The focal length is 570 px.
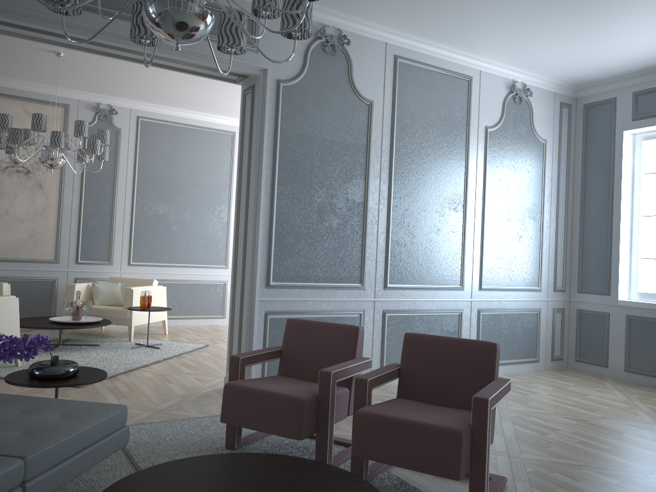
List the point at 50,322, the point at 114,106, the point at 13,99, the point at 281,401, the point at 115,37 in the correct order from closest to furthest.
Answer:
1. the point at 281,401
2. the point at 115,37
3. the point at 50,322
4. the point at 13,99
5. the point at 114,106

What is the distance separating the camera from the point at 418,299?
180 inches

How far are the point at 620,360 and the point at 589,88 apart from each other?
2576 millimetres

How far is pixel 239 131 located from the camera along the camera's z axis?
13.5 feet

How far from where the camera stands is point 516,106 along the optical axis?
5.19m

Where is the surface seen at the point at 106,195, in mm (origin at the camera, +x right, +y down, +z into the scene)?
(-2646, -483, 6792)

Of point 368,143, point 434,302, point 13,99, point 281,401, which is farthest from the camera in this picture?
point 13,99

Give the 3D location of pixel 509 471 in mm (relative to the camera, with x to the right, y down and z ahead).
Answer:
(861, 1117, 2692)

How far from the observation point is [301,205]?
4025 millimetres

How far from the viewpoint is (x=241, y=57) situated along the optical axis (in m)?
3.80

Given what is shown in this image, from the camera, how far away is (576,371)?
5.36 metres

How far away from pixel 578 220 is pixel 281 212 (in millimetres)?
3200

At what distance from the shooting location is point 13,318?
4.34 m

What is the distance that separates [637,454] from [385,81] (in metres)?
3.00

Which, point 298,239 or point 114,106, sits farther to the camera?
point 114,106

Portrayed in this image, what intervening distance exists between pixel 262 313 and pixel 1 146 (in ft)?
9.81

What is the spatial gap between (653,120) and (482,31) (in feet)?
6.15

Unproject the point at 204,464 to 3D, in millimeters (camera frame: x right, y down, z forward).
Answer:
(-427, 790, 1969)

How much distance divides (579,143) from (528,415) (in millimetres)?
3031

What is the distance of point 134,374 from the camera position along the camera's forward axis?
4.36 metres

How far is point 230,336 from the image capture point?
13.1 ft

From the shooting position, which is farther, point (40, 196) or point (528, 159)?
point (40, 196)

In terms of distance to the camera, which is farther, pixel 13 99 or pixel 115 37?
pixel 13 99
